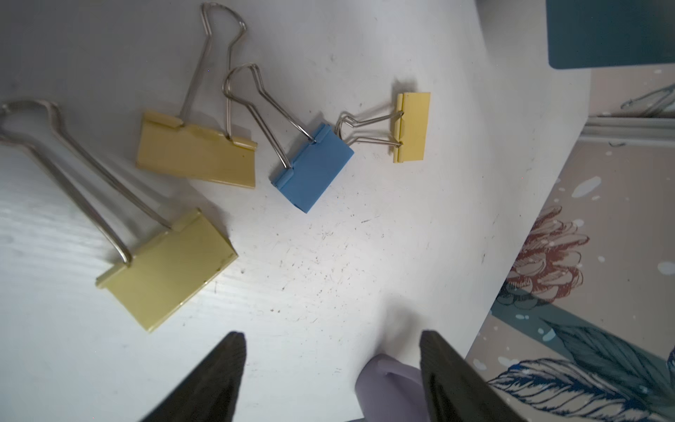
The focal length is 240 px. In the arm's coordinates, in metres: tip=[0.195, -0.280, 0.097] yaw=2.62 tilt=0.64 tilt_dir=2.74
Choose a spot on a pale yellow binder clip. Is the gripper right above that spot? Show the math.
Pale yellow binder clip: pixel (158, 276)
Where the gripper would land: (257, 244)
Error right in the image: about -0.053 m
Error up in the image: about 0.011 m, ignoring height (the point only appears below the landing spot because of the viewpoint)
Image right, in the arm's axes = (cos(yaw), sin(yaw)) = (cos(2.62), sin(2.62)) = (-0.867, 0.498)
Image up, in the arm's axes = (-sin(yaw), cos(yaw)) = (-0.498, -0.867)
Move = error right * image right + error up * image up = -0.053 * (-0.867, 0.498) + 0.011 * (-0.498, -0.867) = (0.040, -0.036) m
Target = tip + move = (0.195, -0.280) + (0.040, -0.036) = (0.235, -0.316) m
Length of the move = sqrt(0.040^2 + (-0.036)^2) = 0.054 m
Lined up (within 0.02 m)? 0.054 >= 0.02, so no
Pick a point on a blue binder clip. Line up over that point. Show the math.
Blue binder clip: pixel (308, 174)
Where the gripper would land: (257, 244)
Error right in the image: about 0.033 m
Error up in the image: about 0.042 m
Image right, in the arm's axes = (cos(yaw), sin(yaw)) = (cos(2.62), sin(2.62)) = (-0.867, 0.498)
Image up, in the arm's axes = (-sin(yaw), cos(yaw)) = (-0.498, -0.867)
Move = error right * image right + error up * image up = 0.033 * (-0.867, 0.498) + 0.042 * (-0.498, -0.867) = (-0.050, -0.020) m
Target = tip + move = (0.195, -0.280) + (-0.050, -0.020) = (0.145, -0.300) m
Length of the move = sqrt((-0.050)^2 + (-0.020)^2) = 0.054 m
Already lined up (within 0.02 m)? 0.054 >= 0.02, so no
